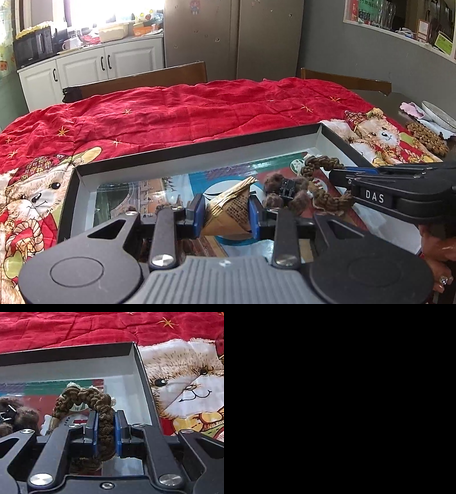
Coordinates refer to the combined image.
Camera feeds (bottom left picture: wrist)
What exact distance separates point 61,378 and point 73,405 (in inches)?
2.77

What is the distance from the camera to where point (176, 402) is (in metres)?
0.204

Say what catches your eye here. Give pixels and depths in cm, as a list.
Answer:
- ornament (21, 416): 15.7 cm

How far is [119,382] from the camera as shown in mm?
218

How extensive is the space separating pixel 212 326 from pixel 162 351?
0.113 meters

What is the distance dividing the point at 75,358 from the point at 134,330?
0.410 feet

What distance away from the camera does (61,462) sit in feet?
0.229

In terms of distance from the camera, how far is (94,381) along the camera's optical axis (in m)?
0.221

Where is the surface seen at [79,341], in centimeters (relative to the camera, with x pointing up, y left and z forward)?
(8.4, 4.4, 29.1)

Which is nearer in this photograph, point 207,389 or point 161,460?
point 161,460

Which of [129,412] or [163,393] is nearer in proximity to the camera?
[129,412]

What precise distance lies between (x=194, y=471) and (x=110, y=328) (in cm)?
28.5

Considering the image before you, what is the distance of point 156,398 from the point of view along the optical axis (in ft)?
0.690

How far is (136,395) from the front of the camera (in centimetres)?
19.7

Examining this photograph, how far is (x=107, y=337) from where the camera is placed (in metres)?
0.291

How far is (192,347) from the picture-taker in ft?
0.844

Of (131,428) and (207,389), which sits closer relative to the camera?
(131,428)

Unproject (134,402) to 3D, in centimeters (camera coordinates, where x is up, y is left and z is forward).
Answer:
(0.0, -2.0, 19.4)
